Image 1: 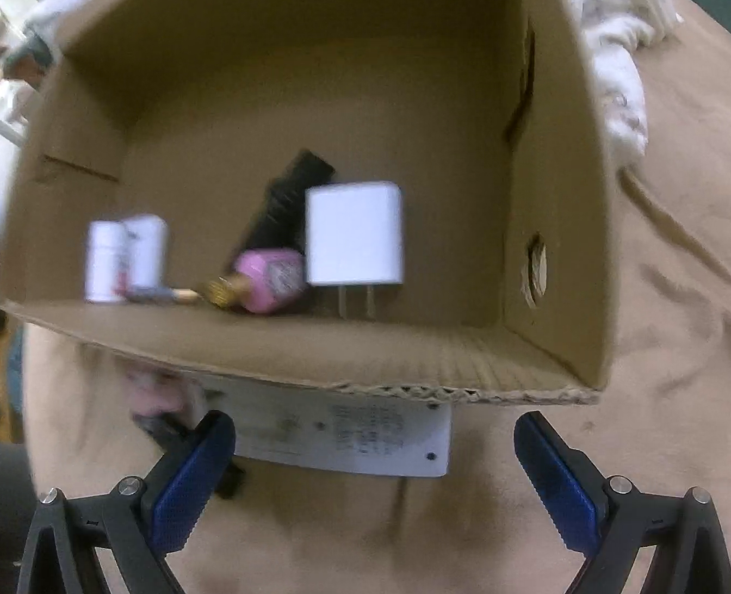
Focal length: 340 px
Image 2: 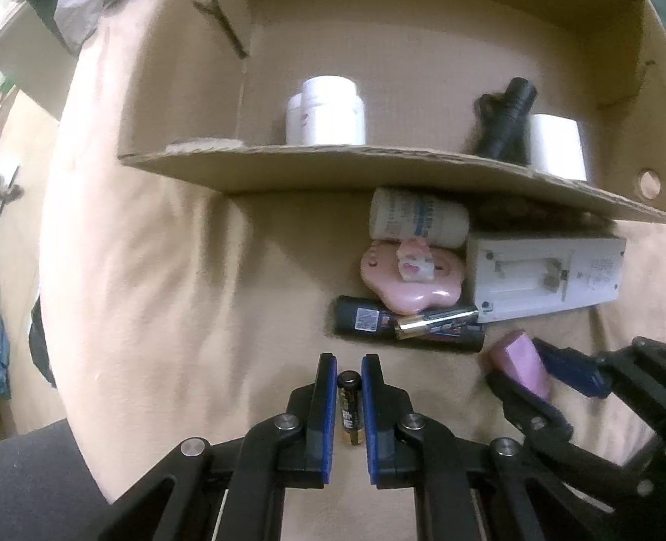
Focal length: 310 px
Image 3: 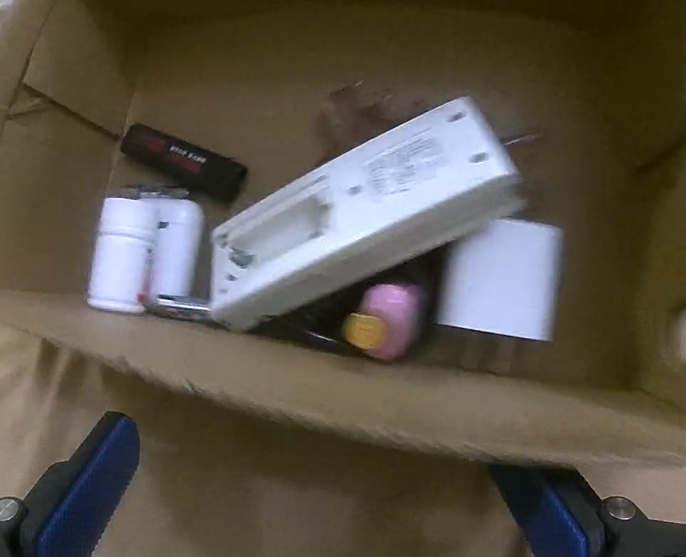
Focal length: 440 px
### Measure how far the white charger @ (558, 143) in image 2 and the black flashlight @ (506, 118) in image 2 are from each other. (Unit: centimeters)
3.7 centimeters.

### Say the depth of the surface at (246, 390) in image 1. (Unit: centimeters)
13.3 centimeters.

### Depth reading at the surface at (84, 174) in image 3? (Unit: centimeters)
19.9 centimeters.

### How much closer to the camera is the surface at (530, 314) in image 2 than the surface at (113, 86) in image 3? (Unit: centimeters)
6.5 centimeters.

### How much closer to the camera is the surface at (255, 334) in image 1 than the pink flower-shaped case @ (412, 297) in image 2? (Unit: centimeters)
3.2 centimeters.

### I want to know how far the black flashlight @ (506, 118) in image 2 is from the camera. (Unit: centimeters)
14.2 centimeters.

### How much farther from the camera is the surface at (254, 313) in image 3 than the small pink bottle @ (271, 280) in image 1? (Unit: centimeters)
3.1 centimeters.

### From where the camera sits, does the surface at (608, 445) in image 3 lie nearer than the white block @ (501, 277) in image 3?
Yes.

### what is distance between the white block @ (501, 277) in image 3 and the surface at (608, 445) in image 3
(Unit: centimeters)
7.8 centimeters.

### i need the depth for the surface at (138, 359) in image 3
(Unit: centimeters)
10.0 centimeters.

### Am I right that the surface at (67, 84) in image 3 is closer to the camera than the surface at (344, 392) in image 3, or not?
No.

